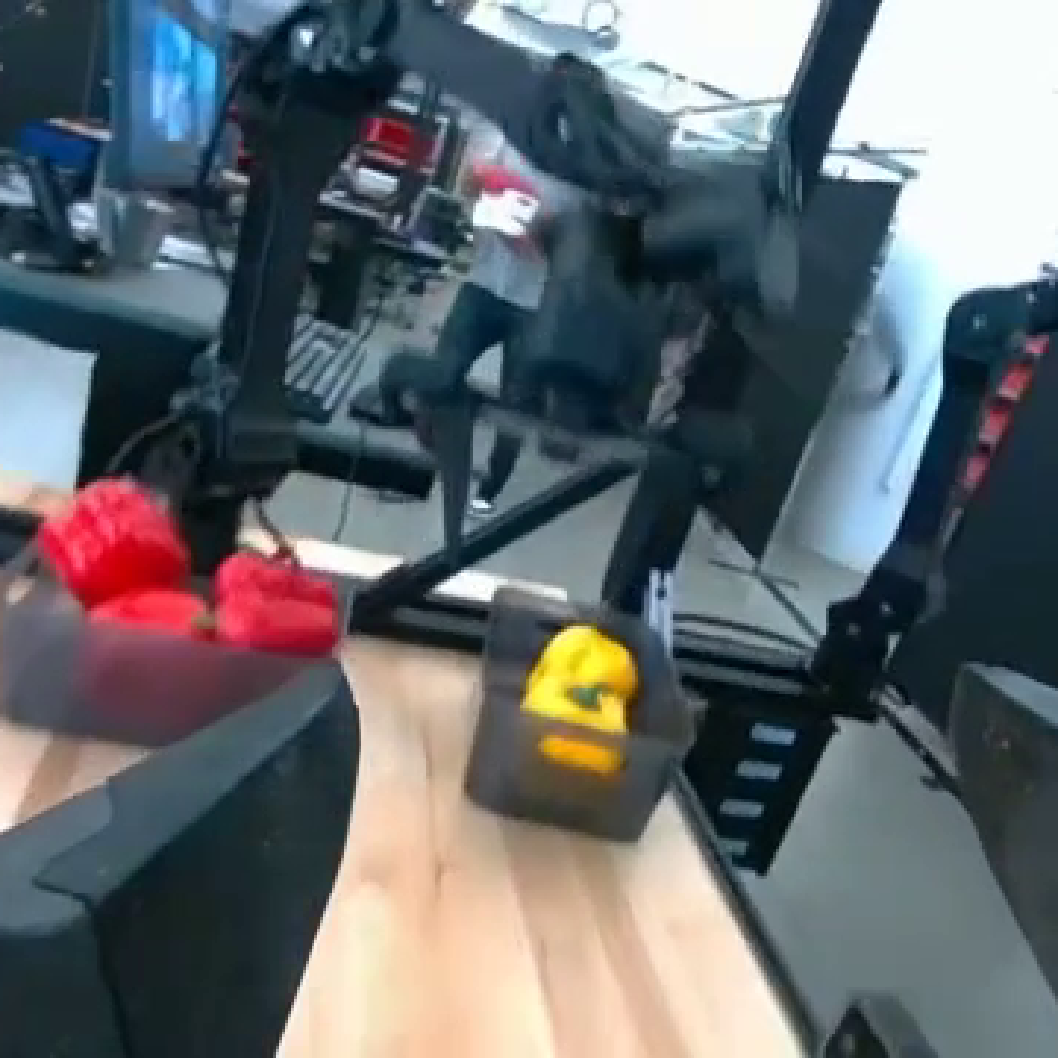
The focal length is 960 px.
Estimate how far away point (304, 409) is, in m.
1.062
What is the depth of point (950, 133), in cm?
456.9
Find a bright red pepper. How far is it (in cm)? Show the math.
Position in the image: (263, 621)
Edge pixels: (215, 617), (340, 633)
Apparent size = √((340 − 215)² + (633 − 617)²) = 126 px
True size ≈ 7.2 cm
Depth = focal length × true size / apparent size = 960 × 7.2 / 126 = 54.9 cm
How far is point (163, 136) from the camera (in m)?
1.033
